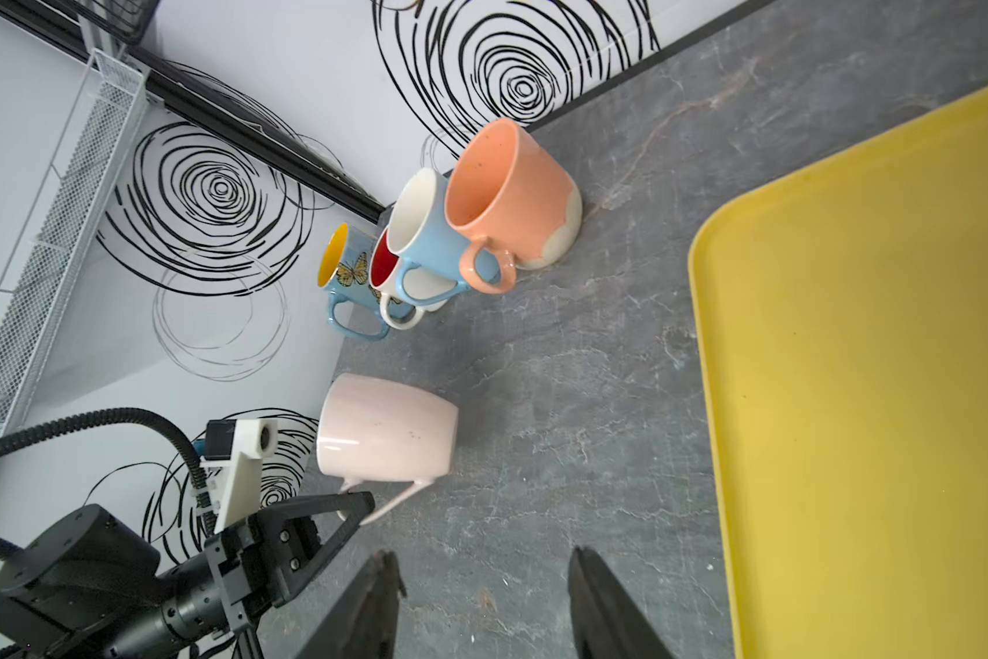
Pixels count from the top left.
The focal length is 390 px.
> When the white mug near column 423, row 284 is moved to the yellow tray near column 872, row 274, does it go right or left in the photo?
Right.
> Is the white mug near column 423, row 284 positioned nearer to the camera than the yellow tray near column 872, row 274, or farther away from it? Answer with closer or farther.
Farther.
